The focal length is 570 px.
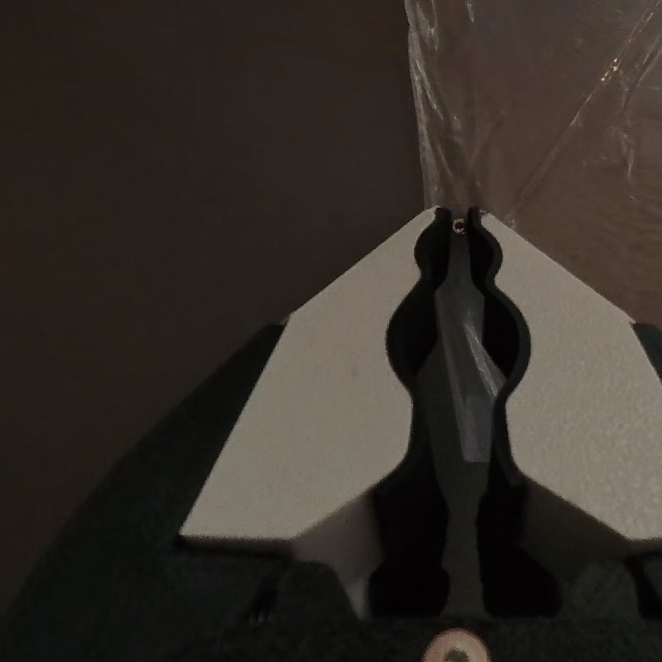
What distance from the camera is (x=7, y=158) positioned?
0.168 meters

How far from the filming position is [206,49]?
0.160 metres

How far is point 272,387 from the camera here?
89 mm

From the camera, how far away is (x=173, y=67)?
16.1 cm

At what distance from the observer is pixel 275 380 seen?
90 mm

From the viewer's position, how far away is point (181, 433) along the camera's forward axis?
85 mm

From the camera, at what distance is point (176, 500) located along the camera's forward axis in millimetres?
76

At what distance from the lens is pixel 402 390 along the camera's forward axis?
0.084 m
